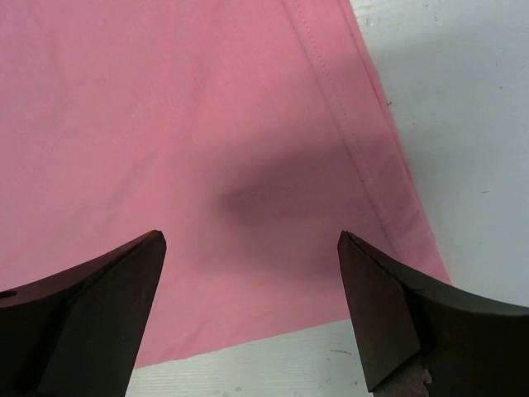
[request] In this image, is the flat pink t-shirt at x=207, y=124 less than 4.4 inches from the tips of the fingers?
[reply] Yes.
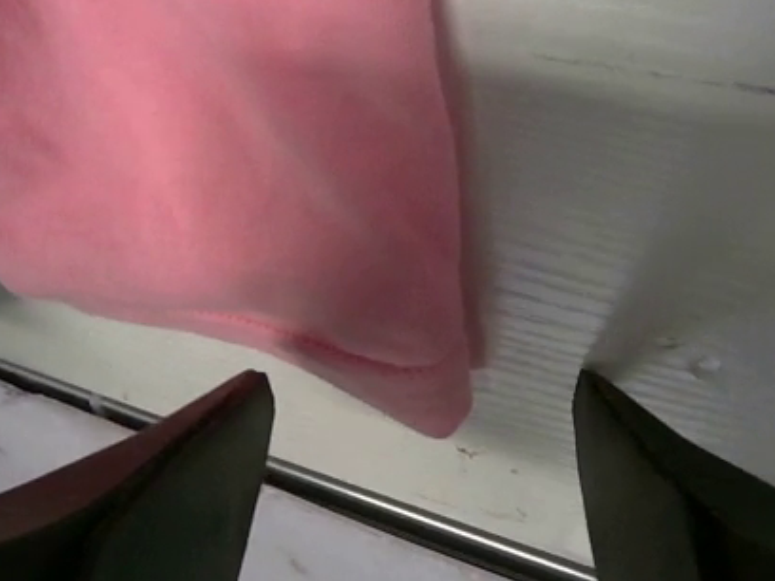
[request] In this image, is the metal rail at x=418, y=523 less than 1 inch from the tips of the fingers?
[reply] No.
